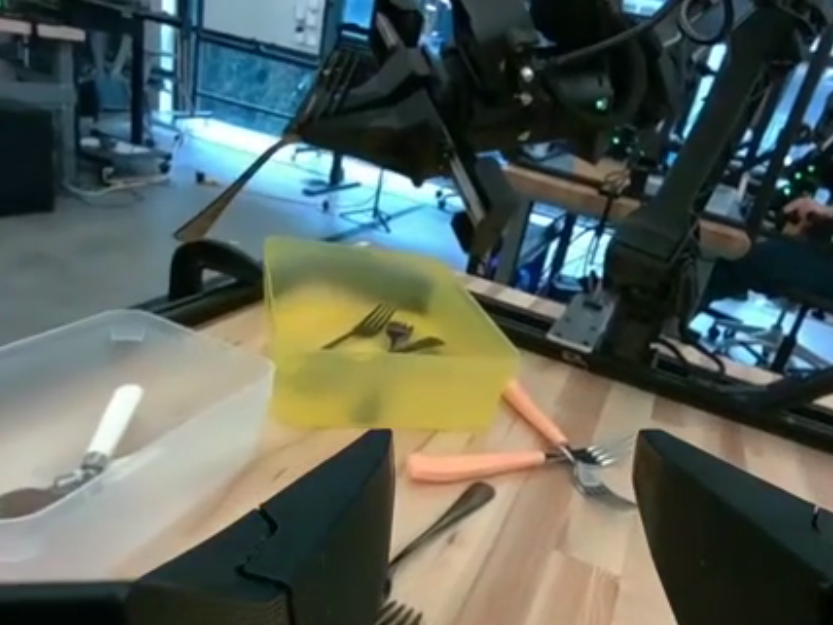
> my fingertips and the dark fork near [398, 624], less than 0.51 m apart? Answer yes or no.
yes
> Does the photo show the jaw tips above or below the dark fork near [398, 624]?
above
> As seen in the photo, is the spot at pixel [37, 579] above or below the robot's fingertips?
below
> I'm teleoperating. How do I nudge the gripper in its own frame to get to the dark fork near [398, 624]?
left: 0.041 m, down: 0.181 m and forward: 0.152 m
